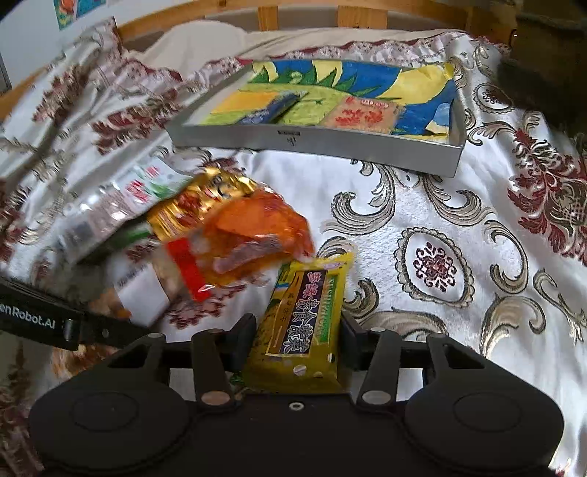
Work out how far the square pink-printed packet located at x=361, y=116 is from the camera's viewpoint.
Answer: Roughly 266 millimeters.
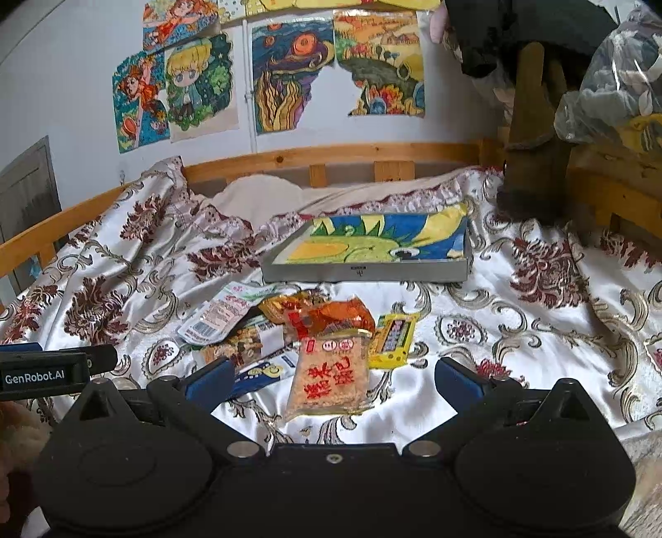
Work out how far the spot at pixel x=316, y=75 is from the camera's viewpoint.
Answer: Roughly 774 millimeters.
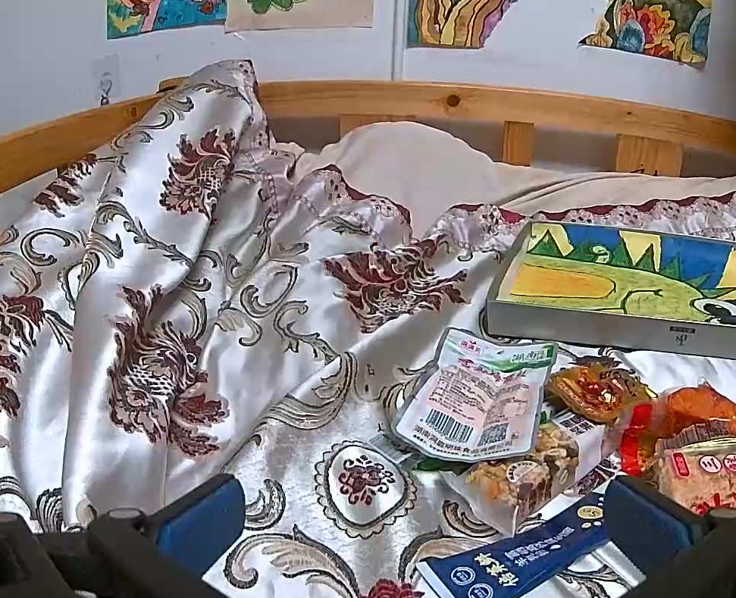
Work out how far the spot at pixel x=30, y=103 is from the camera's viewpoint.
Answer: Roughly 973 millimeters.
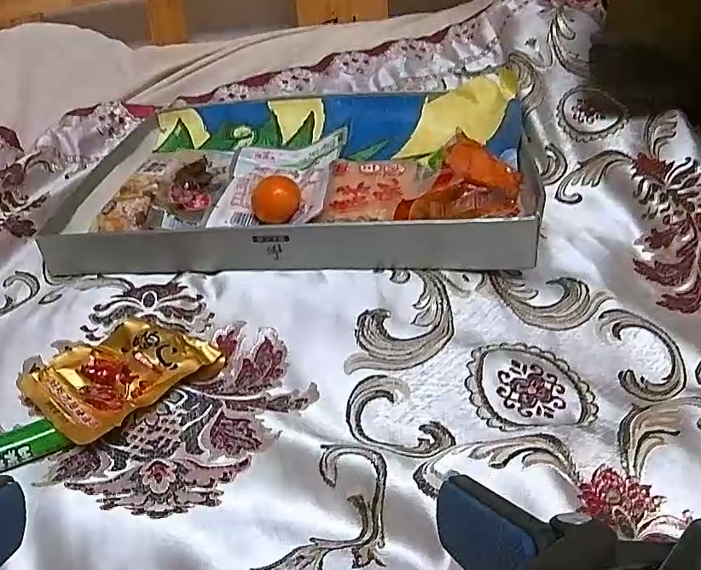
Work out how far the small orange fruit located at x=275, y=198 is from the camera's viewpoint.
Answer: Roughly 417 millimeters.
